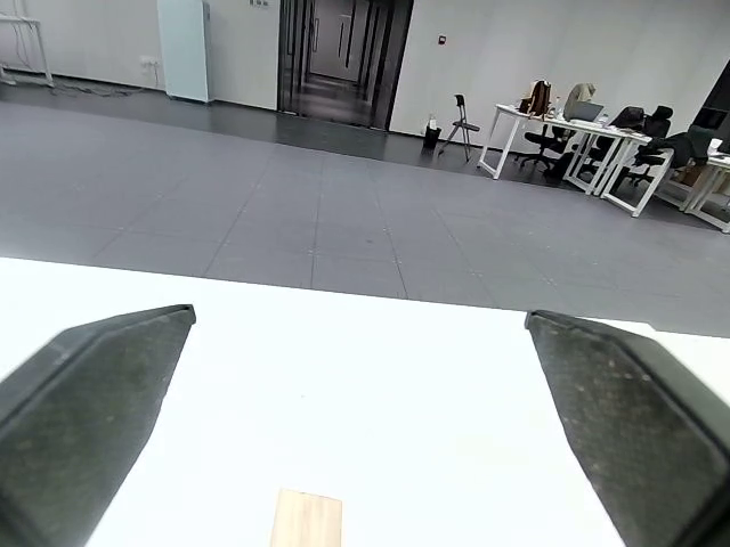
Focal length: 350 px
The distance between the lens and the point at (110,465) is 6.7 centimeters.
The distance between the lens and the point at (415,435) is 25.7 centimeters.
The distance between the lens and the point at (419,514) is 21.3 centimeters.
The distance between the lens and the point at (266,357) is 29.5 centimeters.
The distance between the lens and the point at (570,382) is 7.7 centimeters.
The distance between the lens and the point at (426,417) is 27.3 centimeters.
